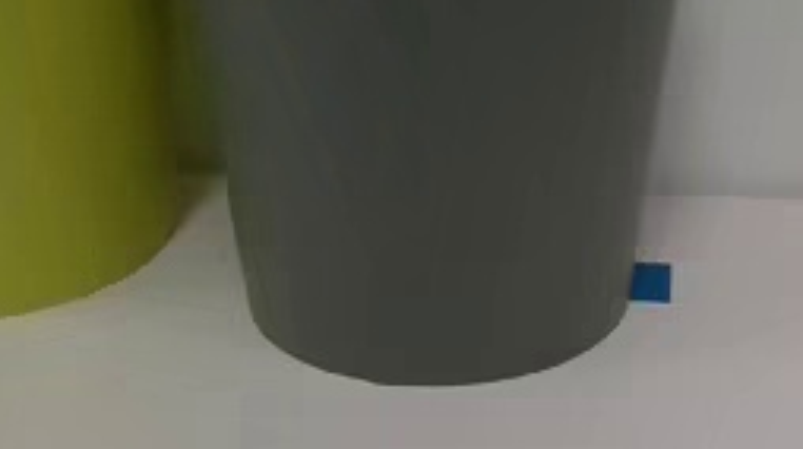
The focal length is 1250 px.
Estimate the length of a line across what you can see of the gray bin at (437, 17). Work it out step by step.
Physical size ~ 16.0 cm
Opposite edges: (213, 45), (665, 45)
Size in the image = 665 - 213 = 452 px
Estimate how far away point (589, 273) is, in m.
0.469
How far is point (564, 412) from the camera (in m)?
0.443
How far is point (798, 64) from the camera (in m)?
0.617
